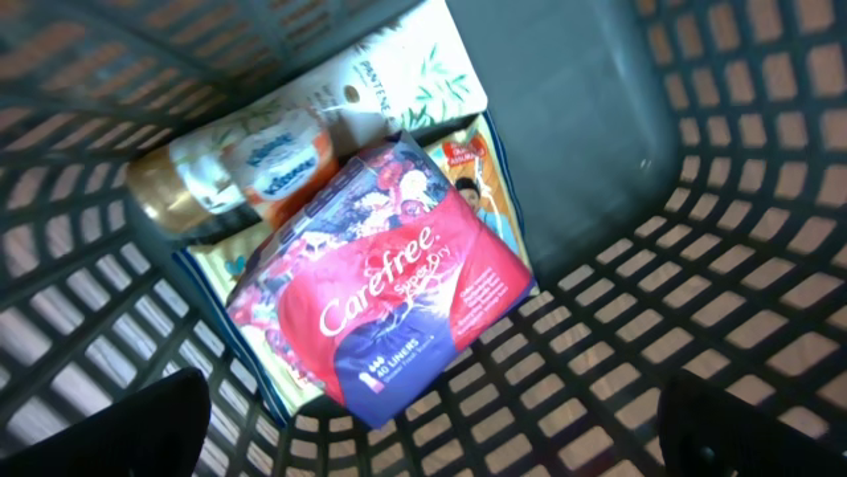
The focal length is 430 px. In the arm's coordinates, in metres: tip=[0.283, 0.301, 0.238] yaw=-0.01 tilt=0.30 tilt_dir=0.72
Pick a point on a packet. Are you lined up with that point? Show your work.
Packet: pixel (384, 278)
Going straight down, the gripper lands at: (366, 241)
Offset right in the picture ≈ 0.008 m
Offset up in the picture ≈ -0.020 m
Picture right, in the arm's axes = (cos(yaw), sin(yaw)) = (cos(-0.01), sin(-0.01)) = (1.000, -0.010)
Picture up, in the arm's axes = (-sin(yaw), cos(yaw)) = (0.010, 1.000)
Move = offset right × picture right + offset up × picture up = 0.008 × (1.000, -0.010) + (-0.020) × (0.010, 1.000) = (0.008, -0.020) m
Goal = tip + move = (0.283, 0.301) + (0.008, -0.020) = (0.291, 0.281) m
Length of the move = √(0.008² + (-0.020)²) = 0.022 m
Lined up (within 0.02 m)? 0.022 ≥ 0.02, so no
